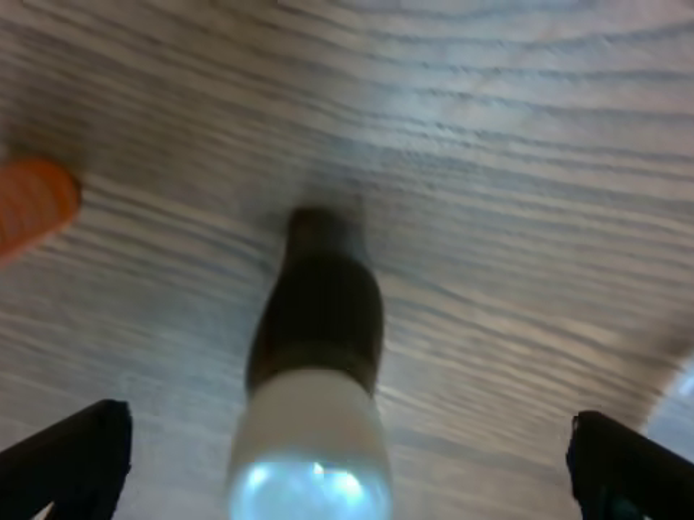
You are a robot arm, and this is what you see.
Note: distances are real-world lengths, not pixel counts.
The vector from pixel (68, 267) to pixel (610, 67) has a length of 212 millimetres.
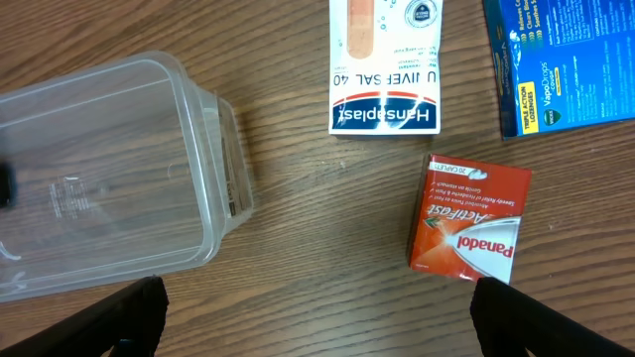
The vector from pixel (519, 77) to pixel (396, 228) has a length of 142 millimetres.
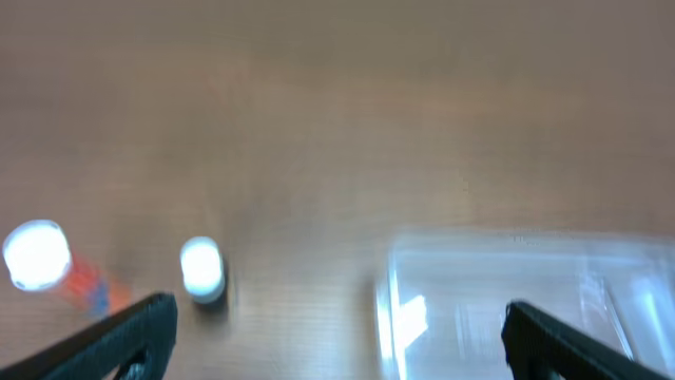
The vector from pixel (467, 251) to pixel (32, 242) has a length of 433 millimetres.
